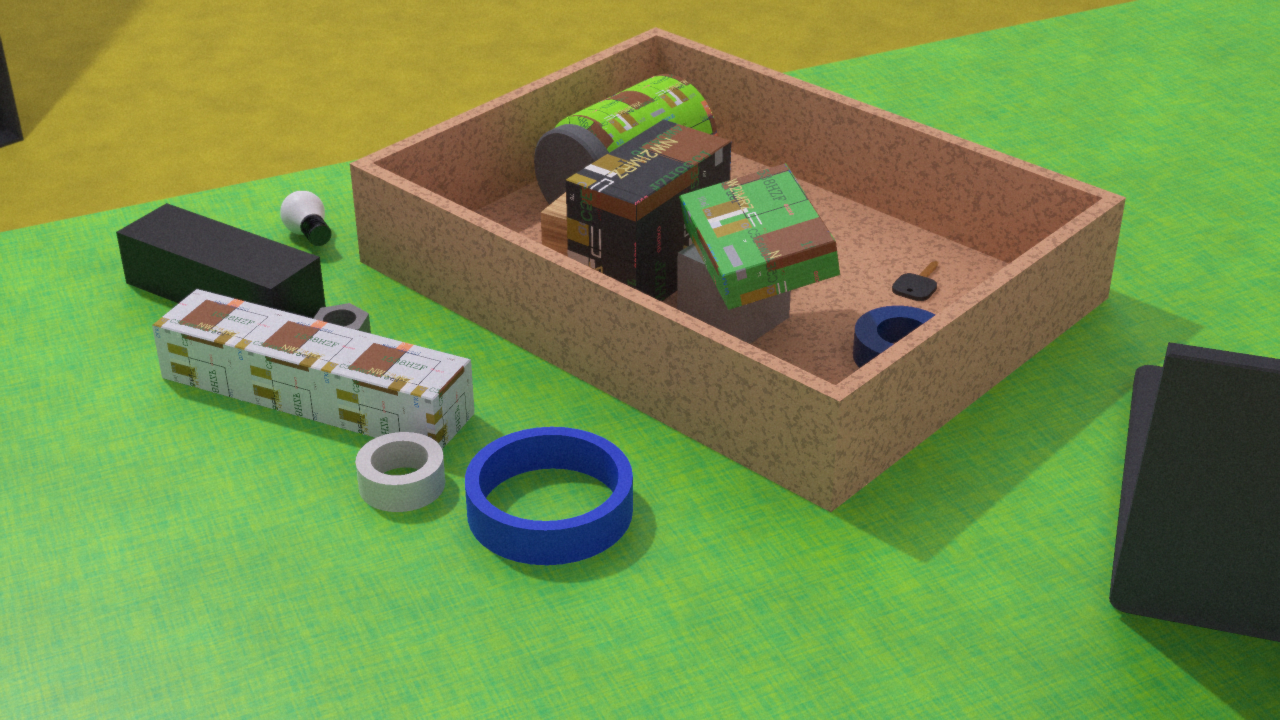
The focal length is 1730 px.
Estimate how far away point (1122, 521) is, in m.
0.93
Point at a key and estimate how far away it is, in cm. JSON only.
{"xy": [916, 284], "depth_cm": 113.9}
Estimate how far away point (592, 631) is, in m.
0.88
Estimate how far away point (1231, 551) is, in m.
0.82
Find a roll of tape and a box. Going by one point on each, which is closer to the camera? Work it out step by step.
Roll of tape: pixel (554, 533), depth ≈ 90.5 cm
Box: pixel (314, 368), depth ≈ 100.1 cm
Compare the depths: 90.5 < 100.1
Closer to the camera: roll of tape
